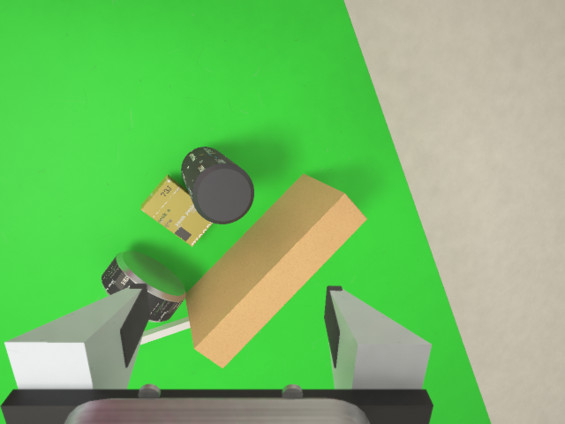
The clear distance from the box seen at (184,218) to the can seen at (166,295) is 1.6 in.
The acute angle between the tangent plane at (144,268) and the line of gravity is 0°.
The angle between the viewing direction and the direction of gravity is 24°.
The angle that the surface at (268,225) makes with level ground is 90°.
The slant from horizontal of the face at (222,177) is 0°.
